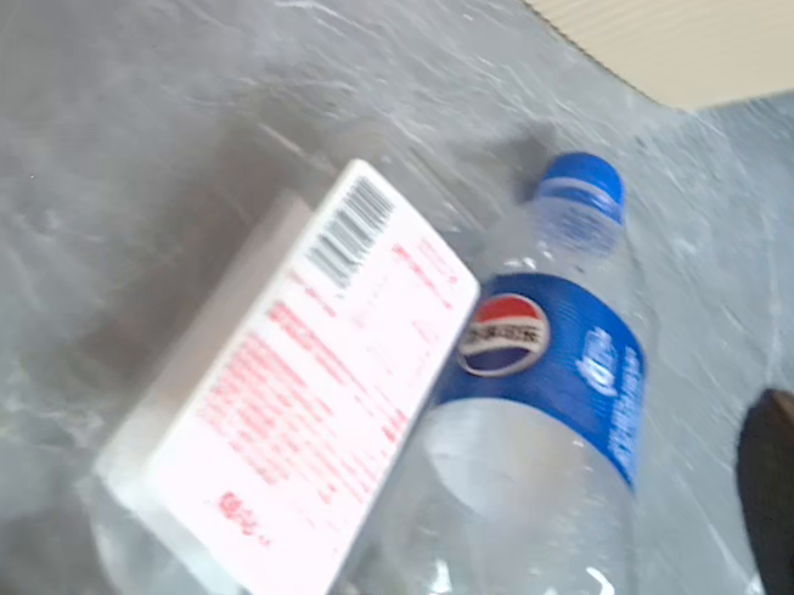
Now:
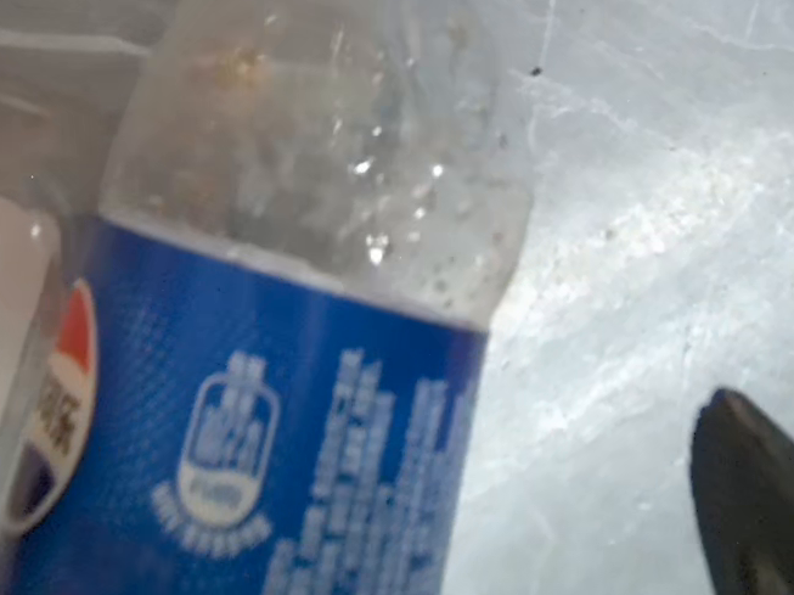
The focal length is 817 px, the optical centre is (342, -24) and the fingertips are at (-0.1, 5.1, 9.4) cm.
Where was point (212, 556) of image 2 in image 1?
[599, 392]
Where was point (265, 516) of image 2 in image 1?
[613, 388]
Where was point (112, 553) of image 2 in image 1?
[565, 378]
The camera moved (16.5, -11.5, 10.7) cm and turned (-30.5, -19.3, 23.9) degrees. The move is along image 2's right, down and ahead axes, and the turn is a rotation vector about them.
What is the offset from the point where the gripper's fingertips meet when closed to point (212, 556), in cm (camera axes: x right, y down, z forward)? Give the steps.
Match in image 1: (599, 392)
Lens distortion: small
With the camera's turn undone = (599, 392) rotated by (30.5, 19.3, -23.9) degrees = (989, -247)
Disparity in y = -247 − 556 = -803 px
Pixels from centre = -247 − (-24) = -223 px
Depth = (focal length × move down − pixels from centre × move ahead) ÷ disparity = (817 × (-11.5) − (-223) × 10.7) ÷ (-803) = (-9395.5 − (-2386.1)) ÷ (-803) = -7009.4 ÷ (-803) = 8.7 cm
Right of the camera ≈ -1.4 cm
Down from the camera ≈ 5.8 cm
From the fingertips = (right, down, depth) − fingertips = (-1.4, 5.8, 8.7) − (-0.1, 5.1, 9.4) = (-1.3, 0.7, -0.7) cm
Between the fingers? yes
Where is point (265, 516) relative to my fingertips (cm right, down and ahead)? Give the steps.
Match in image 1: (613, 388)
Lens distortion: small
With the camera's turn undone = (613, 388) rotated by (30.5, 19.3, -23.9) degrees = (1007, -258)
Disparity in y = -258 − 516 = -774 px
Pixels from centre = -258 − (-24) = -234 px
Depth = (focal length × move down − pixels from centre × move ahead) ÷ disparity = (817 × (-11.5) − (-234) × 10.7) ÷ (-774) = (-9395.5 − (-2503.8)) ÷ (-774) = -6891.7 ÷ (-774) = 8.9 cm
Right of the camera ≈ -0.8 cm
Down from the camera ≈ 5.5 cm
From the fingertips = (right, down, depth) − fingertips = (-0.8, 5.5, 8.9) − (-0.1, 5.1, 9.4) = (-0.7, 0.4, -0.5) cm
Between the fingers? yes
